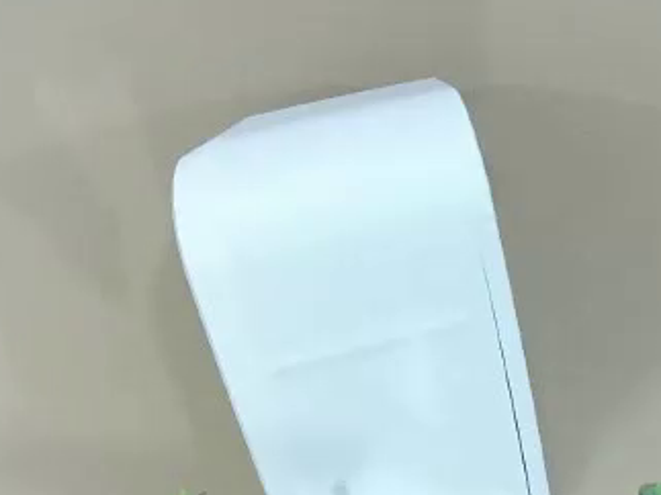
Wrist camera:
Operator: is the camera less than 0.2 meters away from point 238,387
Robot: Yes
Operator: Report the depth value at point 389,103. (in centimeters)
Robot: Point 389,103 sits about 11.4 centimeters away.
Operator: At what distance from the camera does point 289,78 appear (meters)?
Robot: It's about 0.173 meters away.
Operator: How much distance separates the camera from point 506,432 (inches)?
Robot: The depth is 4.5 inches.
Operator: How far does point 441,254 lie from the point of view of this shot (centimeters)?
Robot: The depth is 10.8 centimeters.
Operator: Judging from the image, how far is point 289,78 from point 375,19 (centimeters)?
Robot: 2.4 centimeters
